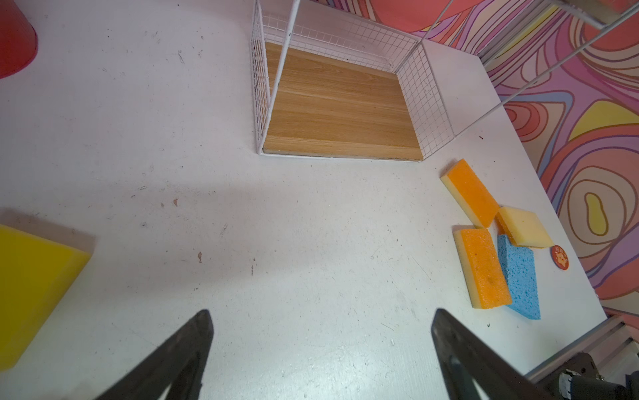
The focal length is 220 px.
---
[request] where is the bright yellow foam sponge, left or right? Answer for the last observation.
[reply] right
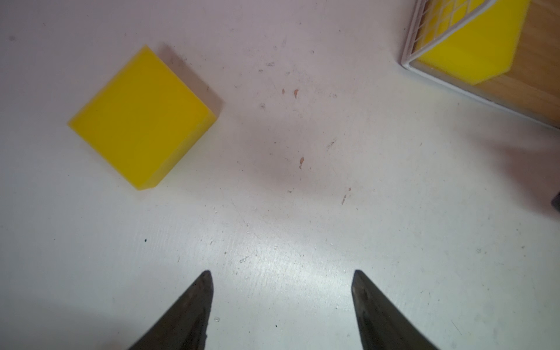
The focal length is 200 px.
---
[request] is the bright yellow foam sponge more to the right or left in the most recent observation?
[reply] left
